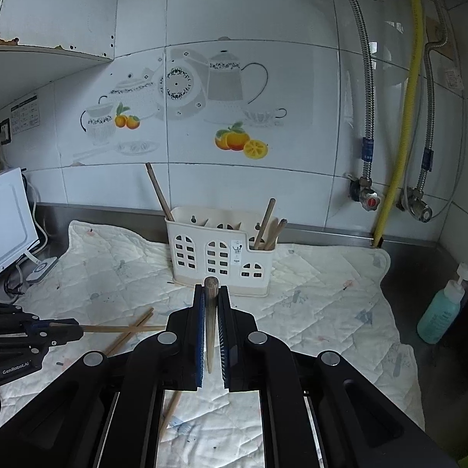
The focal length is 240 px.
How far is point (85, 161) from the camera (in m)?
0.517
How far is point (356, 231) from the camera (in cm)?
42.5
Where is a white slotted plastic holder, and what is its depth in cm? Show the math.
Position in the image: (211, 242)
Endpoints: (169, 246), (273, 256)
Size in the image = √((273 - 169)² + (256 - 246)²) = 104 px
Physical size ≈ 18.6 cm
Distance from the camera = focal length × physical size / size in the image = 240 × 18.6 / 104 = 42.9 cm
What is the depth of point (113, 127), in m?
0.461
